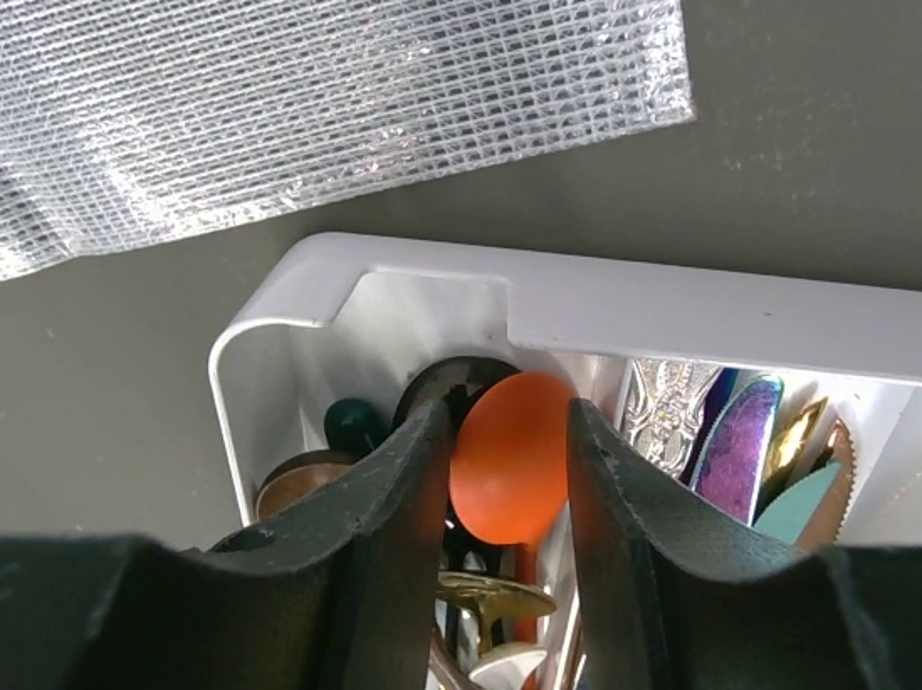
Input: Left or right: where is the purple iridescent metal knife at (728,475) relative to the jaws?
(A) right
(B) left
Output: A
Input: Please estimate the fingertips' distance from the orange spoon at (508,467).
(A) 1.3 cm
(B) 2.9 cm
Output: A
